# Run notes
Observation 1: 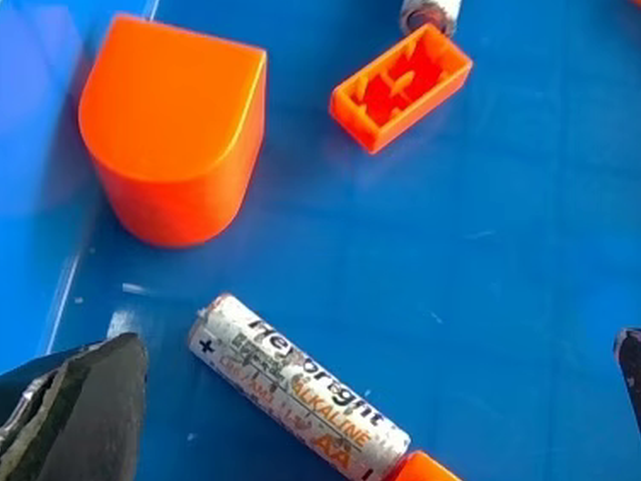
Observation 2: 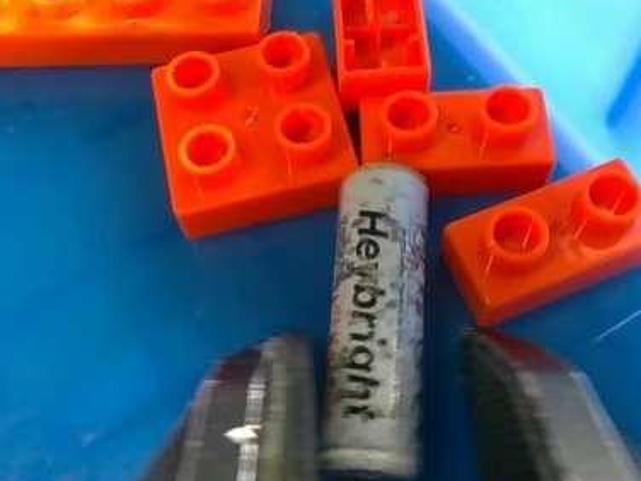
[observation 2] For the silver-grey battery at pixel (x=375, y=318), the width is 0.013m.
